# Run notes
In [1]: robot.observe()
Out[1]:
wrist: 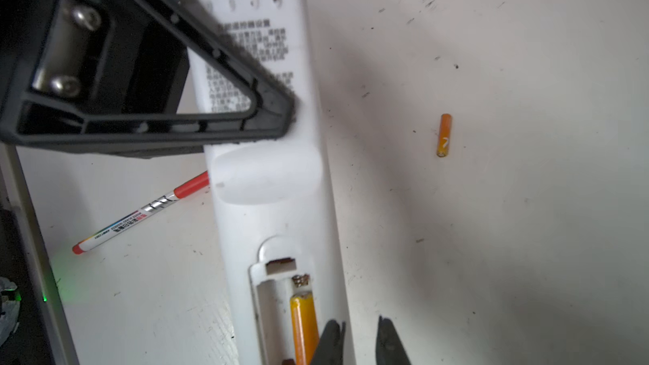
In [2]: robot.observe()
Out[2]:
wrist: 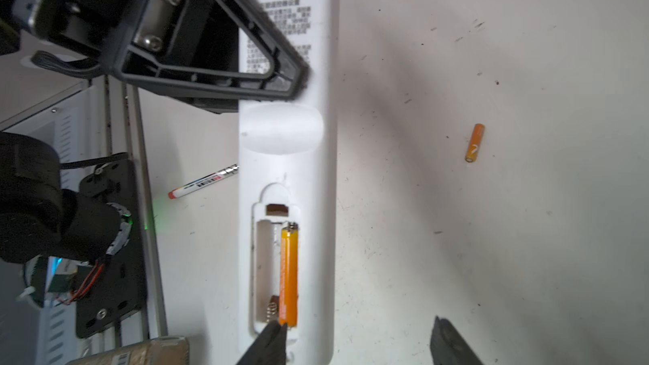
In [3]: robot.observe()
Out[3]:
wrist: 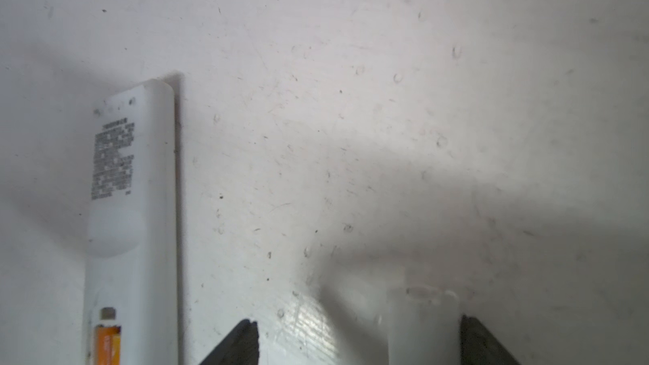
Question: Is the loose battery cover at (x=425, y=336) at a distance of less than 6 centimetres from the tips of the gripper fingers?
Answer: Yep.

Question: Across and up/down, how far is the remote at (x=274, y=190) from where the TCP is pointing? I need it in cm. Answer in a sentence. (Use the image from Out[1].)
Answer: 3.2 centimetres left and 3.5 centimetres up should do it.

